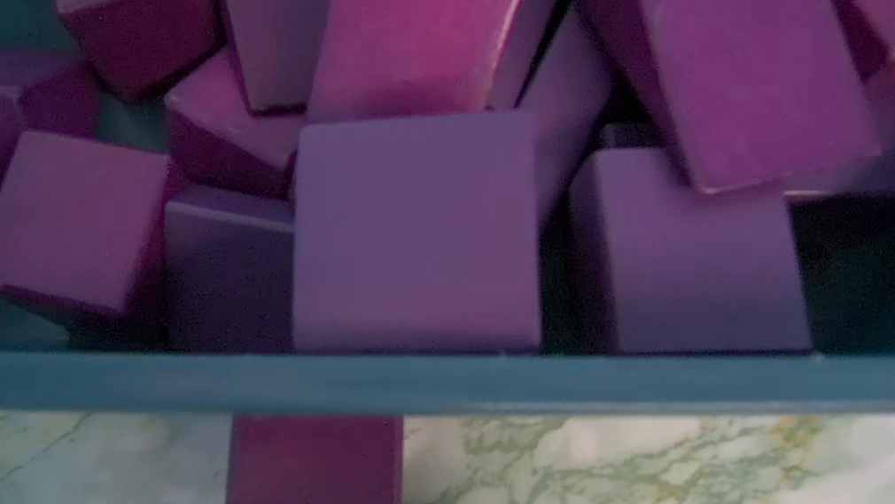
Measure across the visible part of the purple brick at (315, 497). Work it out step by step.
Real span ≈ 2.8 cm
Opposite edges: (227, 496), (400, 499)
Span in the image = √((400 − 227)² + (499 − 496)²) = 173 px
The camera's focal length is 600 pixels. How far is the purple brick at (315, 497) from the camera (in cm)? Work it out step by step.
Depth = focal length × real span ÷ span in the image = 600 × 2.8 ÷ 173 = 9.7 cm
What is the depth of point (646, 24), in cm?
9.3
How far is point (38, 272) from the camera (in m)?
0.10
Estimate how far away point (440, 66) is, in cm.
9.3
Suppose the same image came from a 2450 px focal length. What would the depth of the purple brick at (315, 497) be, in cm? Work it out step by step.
Depth = focal length × real span ÷ span in the image = 2450 × 2.8 ÷ 173 = 39.7 cm
